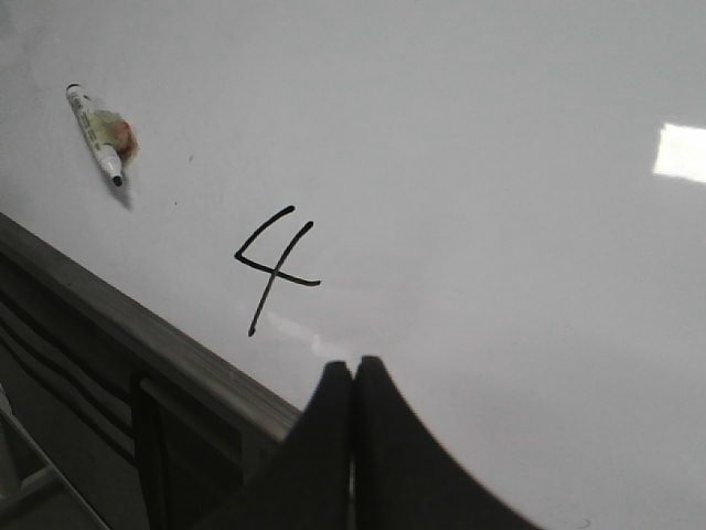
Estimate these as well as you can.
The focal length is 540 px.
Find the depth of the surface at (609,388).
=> 21.6 centimeters.
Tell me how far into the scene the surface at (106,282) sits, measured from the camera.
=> 38.0 centimeters.
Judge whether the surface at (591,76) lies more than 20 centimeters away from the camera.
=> Yes.
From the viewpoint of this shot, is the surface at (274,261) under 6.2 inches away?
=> No.
